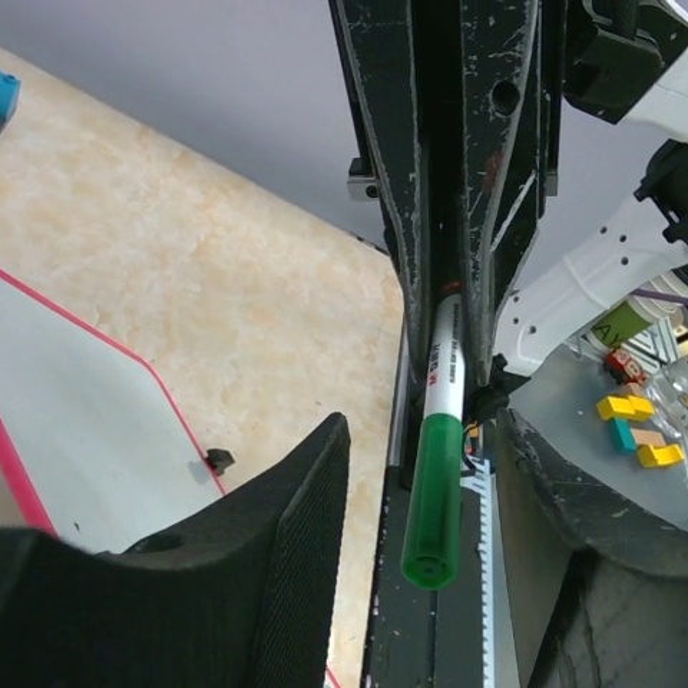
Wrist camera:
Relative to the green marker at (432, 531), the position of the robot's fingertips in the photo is higher.
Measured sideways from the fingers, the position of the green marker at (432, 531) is 2 millimetres right.
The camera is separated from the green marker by 136 millimetres.
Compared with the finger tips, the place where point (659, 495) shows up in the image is lower.
